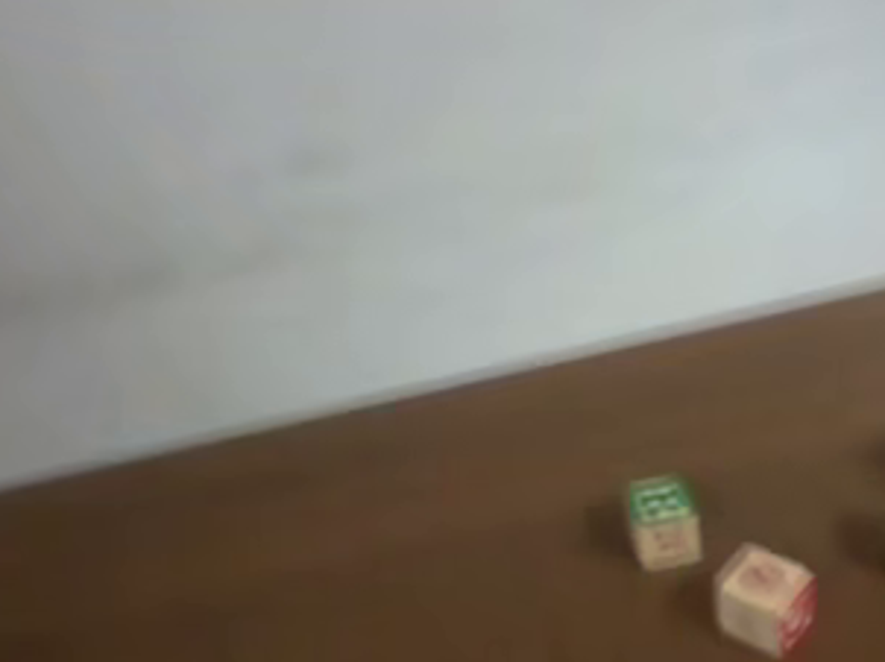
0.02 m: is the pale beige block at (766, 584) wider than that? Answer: Yes.
